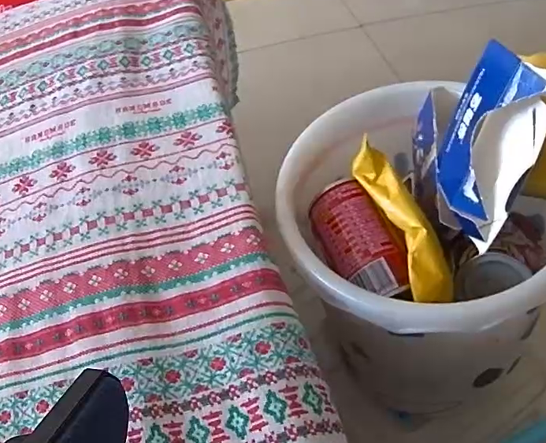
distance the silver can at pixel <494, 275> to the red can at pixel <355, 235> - 0.088 m
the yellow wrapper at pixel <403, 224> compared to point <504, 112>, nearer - point <504, 112>
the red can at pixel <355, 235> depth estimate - 0.318 m
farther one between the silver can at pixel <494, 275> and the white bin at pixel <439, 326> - the silver can
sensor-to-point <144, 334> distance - 0.264 m
